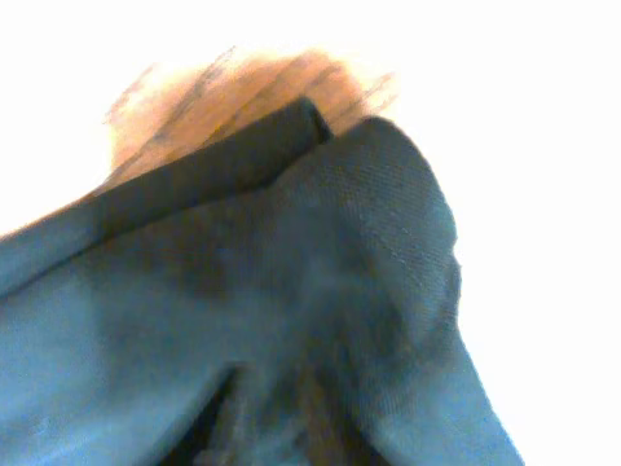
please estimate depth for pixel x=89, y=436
12.4 cm
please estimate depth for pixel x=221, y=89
10.3 cm
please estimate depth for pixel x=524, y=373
15.4 cm
